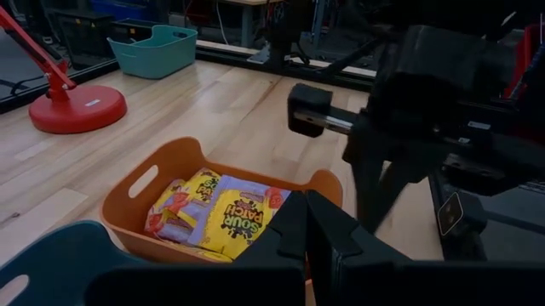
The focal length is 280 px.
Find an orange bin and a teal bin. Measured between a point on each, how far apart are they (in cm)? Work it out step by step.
Orange bin: pixel (176, 161), depth ≈ 33.6 cm
Teal bin: pixel (152, 58), depth ≈ 62.9 cm
Offset across the image ≈ 28.2 cm
Depth offset = 62.9 - 33.6 = 29.3 cm
Distance = √(offset across the image² + depth offset²) = √(28.2² + 29.3²) = 40.7 cm
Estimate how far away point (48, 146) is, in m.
0.42
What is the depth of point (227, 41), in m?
3.12
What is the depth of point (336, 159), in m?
0.46
